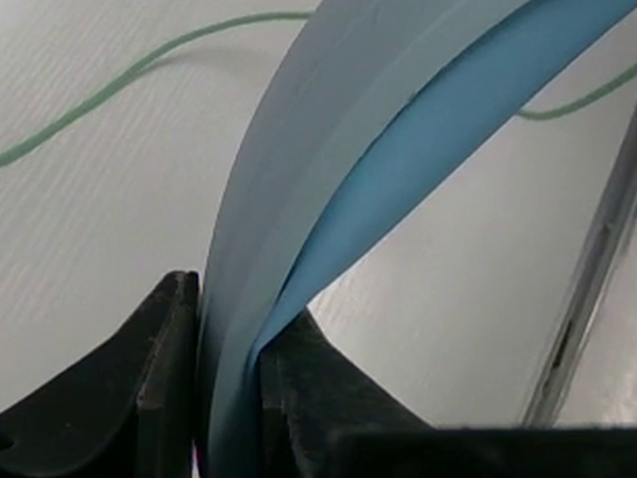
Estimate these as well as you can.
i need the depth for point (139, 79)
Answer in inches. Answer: about 14.6 inches
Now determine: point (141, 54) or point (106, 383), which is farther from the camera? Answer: point (141, 54)
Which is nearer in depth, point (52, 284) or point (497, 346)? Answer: point (52, 284)
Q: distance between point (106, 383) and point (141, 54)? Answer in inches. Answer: about 11.9 inches
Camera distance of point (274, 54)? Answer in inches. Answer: about 15.9 inches
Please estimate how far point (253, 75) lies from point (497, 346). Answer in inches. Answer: about 7.8 inches
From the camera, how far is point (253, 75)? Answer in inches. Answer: about 15.7 inches
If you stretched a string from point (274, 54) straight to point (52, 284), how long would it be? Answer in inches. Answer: about 6.2 inches
